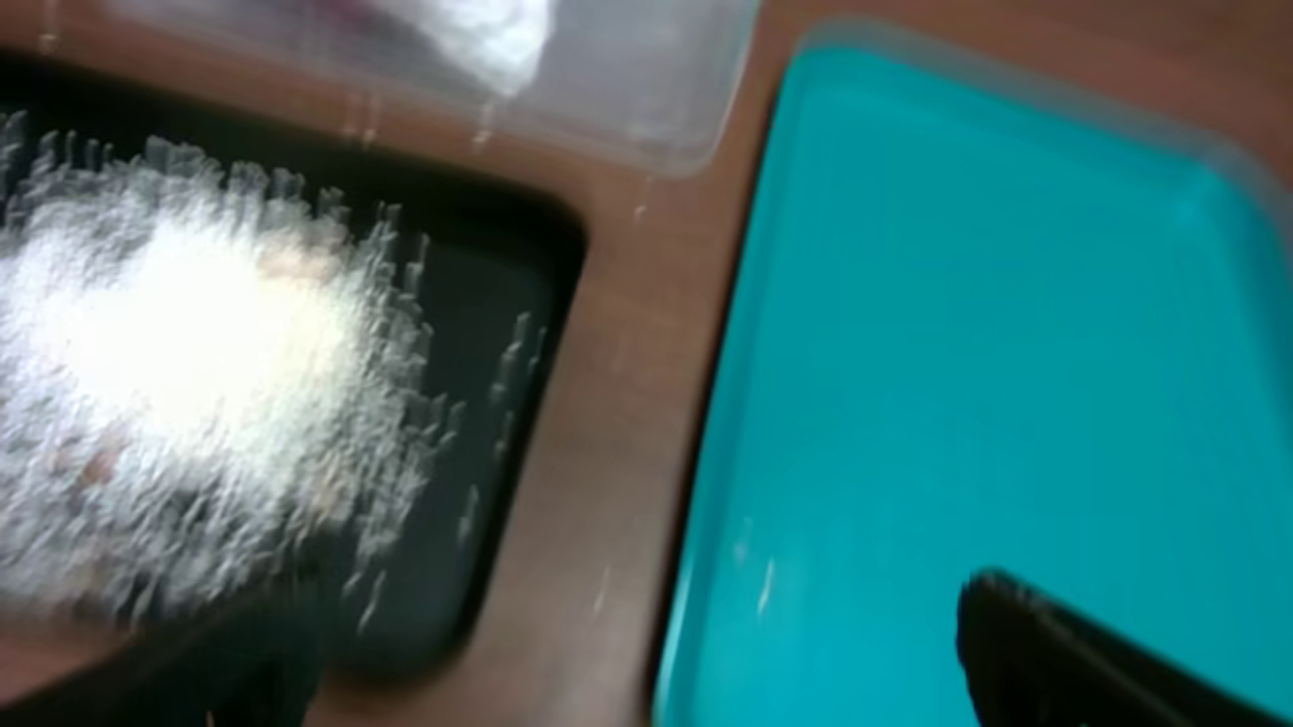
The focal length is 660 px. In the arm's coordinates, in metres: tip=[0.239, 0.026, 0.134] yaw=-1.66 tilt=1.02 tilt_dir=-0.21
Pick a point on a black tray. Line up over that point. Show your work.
Black tray: pixel (508, 384)
Where the gripper would land: (558, 691)
Gap right in the picture: about -0.029 m
Gap up in the picture: about 0.109 m
Picture right, in the arm's axes = (cos(yaw), sin(yaw)) = (cos(-1.66), sin(-1.66)) = (-0.089, -0.996)
Picture up, in the arm's axes = (-sin(yaw), cos(yaw)) = (0.996, -0.089)
Move = gap right * picture right + gap up * picture up = -0.029 * (-0.089, -0.996) + 0.109 * (0.996, -0.089) = (0.111, 0.019) m
Target = tip + move = (0.239, 0.026) + (0.111, 0.019) = (0.350, 0.045) m
Length of the move = sqrt(0.111^2 + 0.019^2) = 0.113 m
Lined up to begin with (within 0.02 m)? 0.113 >= 0.02, so no
